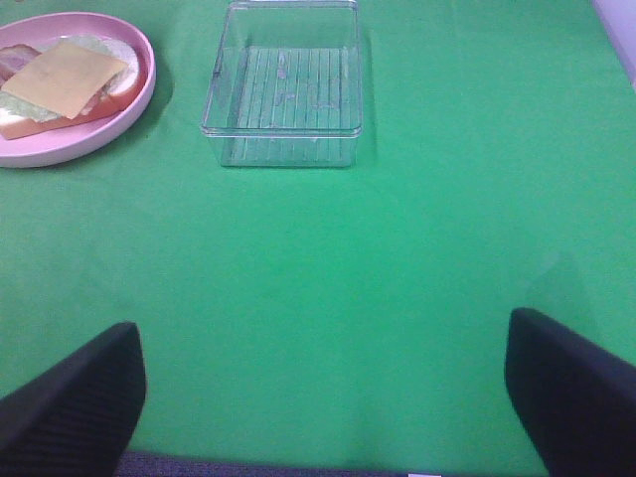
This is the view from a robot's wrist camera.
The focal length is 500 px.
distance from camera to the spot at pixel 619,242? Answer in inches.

I'd say 15.4 inches.

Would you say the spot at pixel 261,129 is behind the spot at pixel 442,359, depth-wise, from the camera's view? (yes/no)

yes

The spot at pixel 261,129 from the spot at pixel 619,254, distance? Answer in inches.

It's about 11.6 inches.

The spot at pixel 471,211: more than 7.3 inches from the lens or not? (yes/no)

yes

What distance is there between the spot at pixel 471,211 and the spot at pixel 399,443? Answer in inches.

Looks like 7.6 inches.

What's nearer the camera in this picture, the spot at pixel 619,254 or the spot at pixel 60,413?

the spot at pixel 60,413

